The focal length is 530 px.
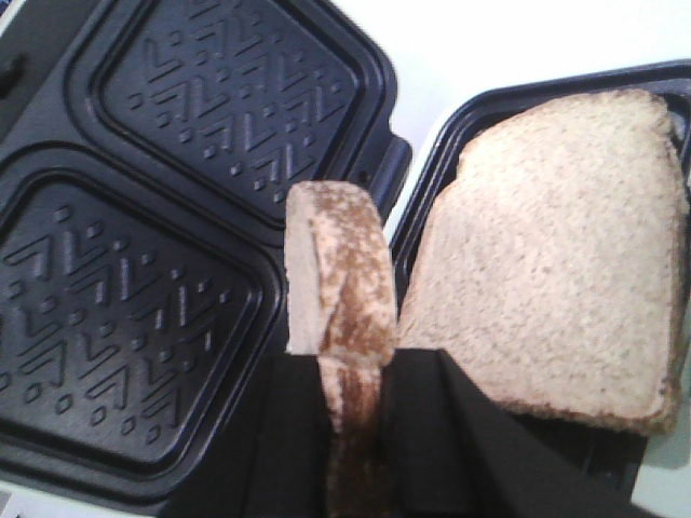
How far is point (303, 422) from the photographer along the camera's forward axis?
3.87 inches

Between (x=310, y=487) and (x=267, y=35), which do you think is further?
(x=267, y=35)

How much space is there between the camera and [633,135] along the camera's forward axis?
0.633ft

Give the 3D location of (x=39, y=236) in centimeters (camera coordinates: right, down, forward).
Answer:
(-11.8, -0.4, 20.9)

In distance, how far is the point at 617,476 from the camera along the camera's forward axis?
0.156m

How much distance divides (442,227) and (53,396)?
6.89 inches

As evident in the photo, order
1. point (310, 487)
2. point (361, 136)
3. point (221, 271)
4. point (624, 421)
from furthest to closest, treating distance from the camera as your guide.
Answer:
point (361, 136), point (221, 271), point (624, 421), point (310, 487)

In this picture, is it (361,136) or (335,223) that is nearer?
(335,223)

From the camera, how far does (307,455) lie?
0.296 feet

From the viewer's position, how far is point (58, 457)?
0.216 meters

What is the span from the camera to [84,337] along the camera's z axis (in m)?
0.220

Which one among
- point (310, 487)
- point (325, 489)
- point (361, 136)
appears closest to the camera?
point (310, 487)

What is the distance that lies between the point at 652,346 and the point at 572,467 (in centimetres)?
8.4

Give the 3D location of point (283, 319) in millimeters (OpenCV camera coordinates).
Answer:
(-29, 36, 259)

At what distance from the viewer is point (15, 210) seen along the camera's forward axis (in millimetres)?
203

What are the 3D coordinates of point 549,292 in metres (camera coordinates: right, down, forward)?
(0.071, 0.016, 0.184)

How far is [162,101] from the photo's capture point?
0.762 ft

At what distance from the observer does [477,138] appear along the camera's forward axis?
25.2 centimetres

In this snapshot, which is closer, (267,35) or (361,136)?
(267,35)

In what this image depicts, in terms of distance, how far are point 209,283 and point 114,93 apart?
0.090m

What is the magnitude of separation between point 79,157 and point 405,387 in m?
0.169

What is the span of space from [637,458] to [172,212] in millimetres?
195

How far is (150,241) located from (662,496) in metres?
0.204
